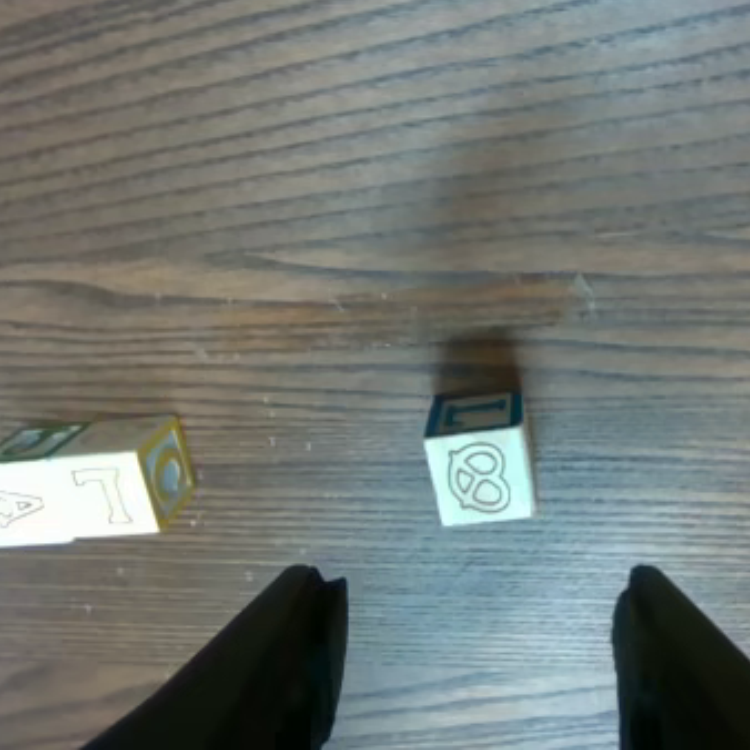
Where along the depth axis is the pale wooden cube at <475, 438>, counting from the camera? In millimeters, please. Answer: Around 208 millimeters
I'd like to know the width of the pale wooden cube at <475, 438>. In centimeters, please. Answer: Around 3.0 centimeters
